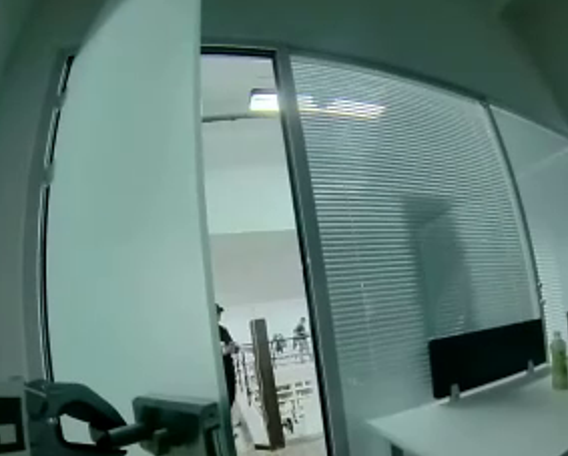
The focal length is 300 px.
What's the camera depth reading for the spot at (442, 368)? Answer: Around 37.9 inches.
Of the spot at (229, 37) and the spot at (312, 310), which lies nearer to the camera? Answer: The spot at (312, 310), it seems.
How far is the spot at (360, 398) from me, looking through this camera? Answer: I'd estimate 35.7 inches.
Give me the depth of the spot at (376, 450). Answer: The depth is 33.2 inches.
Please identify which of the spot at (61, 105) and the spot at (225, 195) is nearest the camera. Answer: The spot at (61, 105) is nearer the lens.
